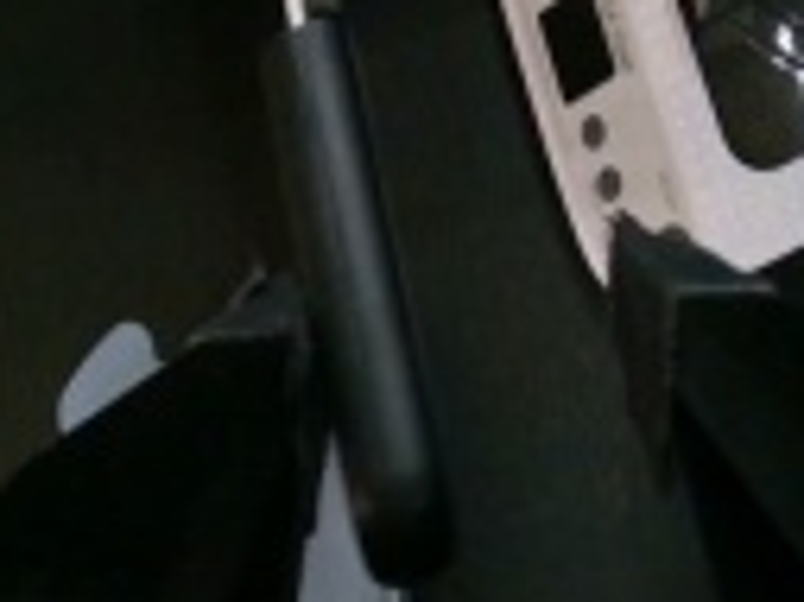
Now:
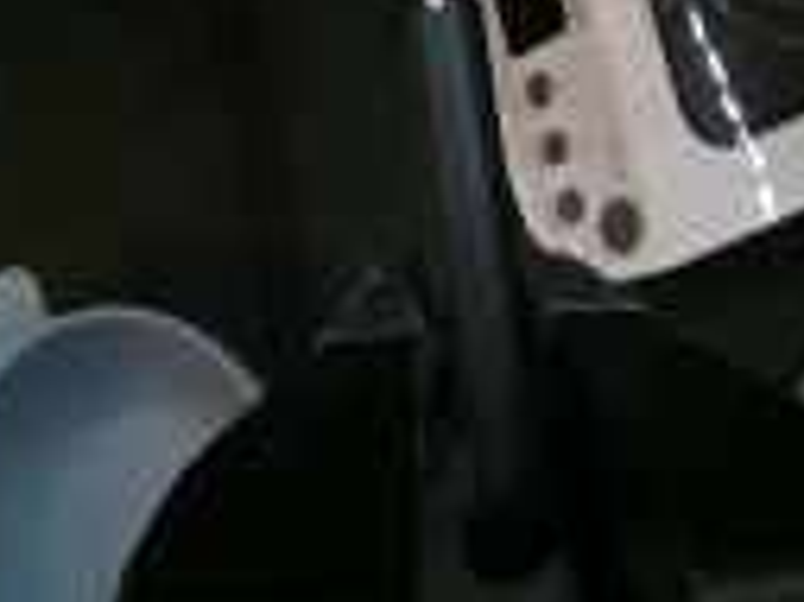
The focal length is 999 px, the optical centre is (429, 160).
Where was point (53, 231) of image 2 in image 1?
[160, 293]
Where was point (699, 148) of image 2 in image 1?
[745, 174]
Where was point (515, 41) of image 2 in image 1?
[569, 88]
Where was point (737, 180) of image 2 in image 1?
[783, 201]
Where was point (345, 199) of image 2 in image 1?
[420, 247]
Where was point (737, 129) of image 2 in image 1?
[781, 152]
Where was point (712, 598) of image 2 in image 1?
on the gripper
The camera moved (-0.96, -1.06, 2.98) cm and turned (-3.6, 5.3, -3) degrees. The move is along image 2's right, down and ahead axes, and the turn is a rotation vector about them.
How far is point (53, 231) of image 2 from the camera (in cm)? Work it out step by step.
In image 1: (160, 293)
Lens distortion: small, but non-square pixels can throw off triangulation
Depth by eye ≈ 35.5 cm
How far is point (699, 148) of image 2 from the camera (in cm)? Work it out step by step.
In image 1: (745, 174)
Lens distortion: small
Without the rotation = (745, 174) rotated by (3.6, -5.3, 3) degrees = (647, 125)
Parallax in x = 647 − 699 = -52 px
Pixels from centre = 647 − 429 = 218 px
Depth = (focal length × move right − pixels from centre × move ahead) ÷ parallax = (999 × (-0.96) − 218 × 2.98) ÷ (-52) = (-959.04 − 649.64) ÷ (-52) = -1608.68 ÷ (-52) = 30.9 cm
